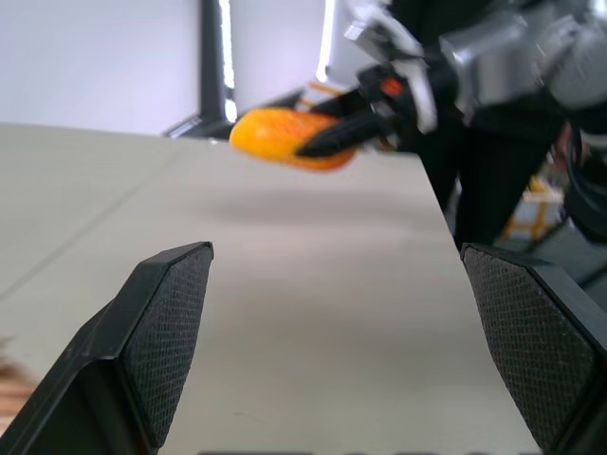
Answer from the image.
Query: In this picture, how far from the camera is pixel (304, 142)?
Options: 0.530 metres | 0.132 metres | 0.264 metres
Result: 0.264 metres
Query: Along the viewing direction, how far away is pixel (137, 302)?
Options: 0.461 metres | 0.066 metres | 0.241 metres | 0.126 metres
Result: 0.066 metres
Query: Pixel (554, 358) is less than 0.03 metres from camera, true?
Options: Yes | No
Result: No
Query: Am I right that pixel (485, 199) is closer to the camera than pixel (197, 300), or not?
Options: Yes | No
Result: No
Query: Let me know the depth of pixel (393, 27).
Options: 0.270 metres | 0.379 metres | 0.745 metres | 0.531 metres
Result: 0.270 metres
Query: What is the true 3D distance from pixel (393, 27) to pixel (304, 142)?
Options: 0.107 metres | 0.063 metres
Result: 0.107 metres
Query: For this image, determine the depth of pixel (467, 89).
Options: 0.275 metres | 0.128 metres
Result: 0.275 metres
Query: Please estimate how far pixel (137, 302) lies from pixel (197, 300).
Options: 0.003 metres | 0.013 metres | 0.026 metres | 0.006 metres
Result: 0.026 metres
